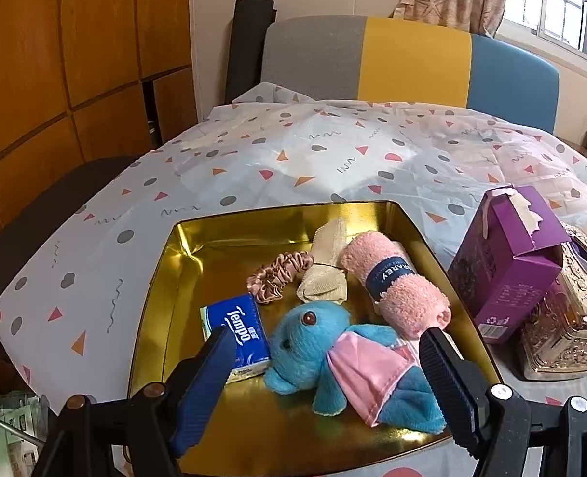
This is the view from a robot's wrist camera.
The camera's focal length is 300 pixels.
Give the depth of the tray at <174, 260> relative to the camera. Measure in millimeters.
332 mm
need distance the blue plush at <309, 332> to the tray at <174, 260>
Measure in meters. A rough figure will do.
0.21 m
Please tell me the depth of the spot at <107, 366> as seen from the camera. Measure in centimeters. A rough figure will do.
24 cm
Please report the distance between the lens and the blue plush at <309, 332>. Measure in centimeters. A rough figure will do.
20 cm
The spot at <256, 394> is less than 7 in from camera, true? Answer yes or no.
no
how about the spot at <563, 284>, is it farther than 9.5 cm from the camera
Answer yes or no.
yes
